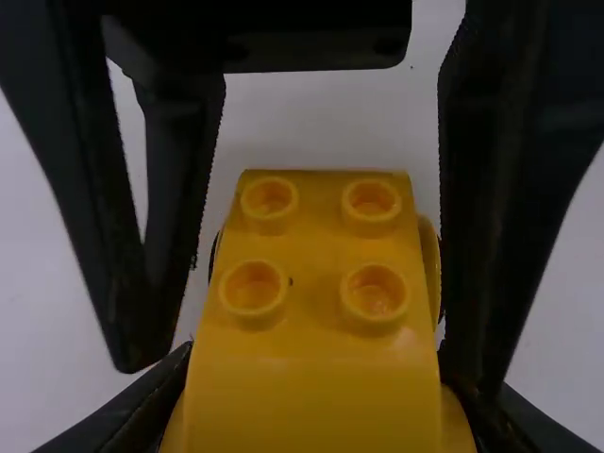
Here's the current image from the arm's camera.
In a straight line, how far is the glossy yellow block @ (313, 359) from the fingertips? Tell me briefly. Around 45 mm, I'd say.
